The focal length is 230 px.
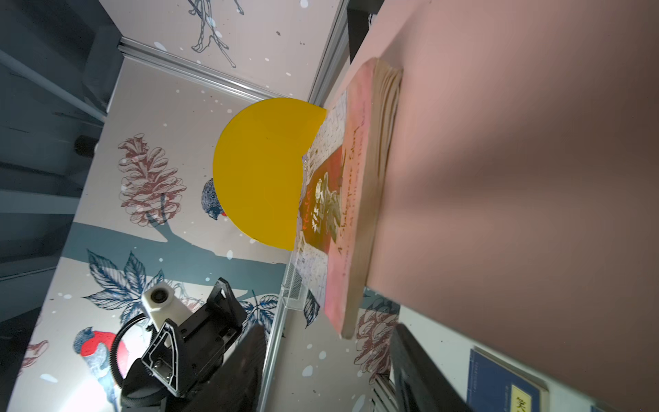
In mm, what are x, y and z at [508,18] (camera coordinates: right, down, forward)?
(52, -50, 67)

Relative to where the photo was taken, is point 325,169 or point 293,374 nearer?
point 325,169

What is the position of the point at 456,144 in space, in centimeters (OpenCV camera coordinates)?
(4.2, -1.8, 7.6)

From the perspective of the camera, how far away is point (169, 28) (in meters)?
0.56

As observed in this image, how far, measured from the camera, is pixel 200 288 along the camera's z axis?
663 mm

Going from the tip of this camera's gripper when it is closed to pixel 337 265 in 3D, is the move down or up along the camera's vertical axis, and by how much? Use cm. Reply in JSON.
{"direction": "up", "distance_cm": 1.9}

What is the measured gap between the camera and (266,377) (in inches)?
26.50

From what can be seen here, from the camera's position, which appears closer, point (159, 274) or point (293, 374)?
point (159, 274)

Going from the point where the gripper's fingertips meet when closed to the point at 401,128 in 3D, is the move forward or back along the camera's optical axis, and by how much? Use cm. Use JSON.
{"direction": "forward", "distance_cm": 1.8}

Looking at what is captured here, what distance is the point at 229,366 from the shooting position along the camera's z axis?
0.230 feet

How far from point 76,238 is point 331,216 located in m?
0.79

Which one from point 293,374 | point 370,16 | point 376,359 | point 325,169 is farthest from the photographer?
point 376,359

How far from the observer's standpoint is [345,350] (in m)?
0.75

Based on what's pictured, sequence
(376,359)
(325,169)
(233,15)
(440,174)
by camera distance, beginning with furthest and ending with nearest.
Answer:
(376,359) > (233,15) > (325,169) > (440,174)

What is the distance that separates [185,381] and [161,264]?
0.48 m

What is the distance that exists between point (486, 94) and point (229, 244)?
724 mm

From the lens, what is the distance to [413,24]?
0.415 ft

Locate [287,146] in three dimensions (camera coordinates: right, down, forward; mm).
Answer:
(-57, -74, 325)

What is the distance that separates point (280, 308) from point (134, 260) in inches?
16.34

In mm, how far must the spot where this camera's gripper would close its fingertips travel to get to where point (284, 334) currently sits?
708

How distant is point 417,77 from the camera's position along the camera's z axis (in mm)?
109

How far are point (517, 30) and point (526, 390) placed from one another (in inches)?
20.05

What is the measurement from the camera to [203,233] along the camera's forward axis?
0.68m

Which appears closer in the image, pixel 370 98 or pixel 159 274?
pixel 370 98

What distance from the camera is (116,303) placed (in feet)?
2.00

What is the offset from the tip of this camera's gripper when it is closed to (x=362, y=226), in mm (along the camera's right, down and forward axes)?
(17, -40, 16)

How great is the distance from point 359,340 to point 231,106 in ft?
2.65
